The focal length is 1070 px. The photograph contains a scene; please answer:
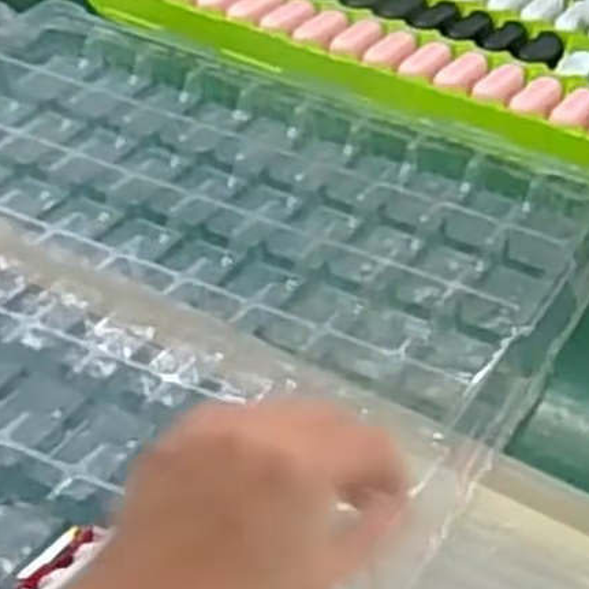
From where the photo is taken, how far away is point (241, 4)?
0.900 m

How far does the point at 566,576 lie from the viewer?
0.468 meters

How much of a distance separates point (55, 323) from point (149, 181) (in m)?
0.136

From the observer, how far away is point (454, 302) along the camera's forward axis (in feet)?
1.971

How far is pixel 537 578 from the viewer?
469 mm

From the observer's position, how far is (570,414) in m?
0.612

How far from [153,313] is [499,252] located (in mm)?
206

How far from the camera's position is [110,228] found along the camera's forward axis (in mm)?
679

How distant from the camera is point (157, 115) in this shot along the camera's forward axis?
76.9cm

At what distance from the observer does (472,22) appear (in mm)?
891

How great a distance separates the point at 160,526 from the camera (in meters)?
0.321

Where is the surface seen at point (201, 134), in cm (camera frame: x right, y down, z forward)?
(-5.9, -10.4, 73.9)

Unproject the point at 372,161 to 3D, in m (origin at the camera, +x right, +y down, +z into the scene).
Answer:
(0.054, -0.089, 0.736)

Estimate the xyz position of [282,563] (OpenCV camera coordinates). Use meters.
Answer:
(-0.004, 0.083, 0.331)
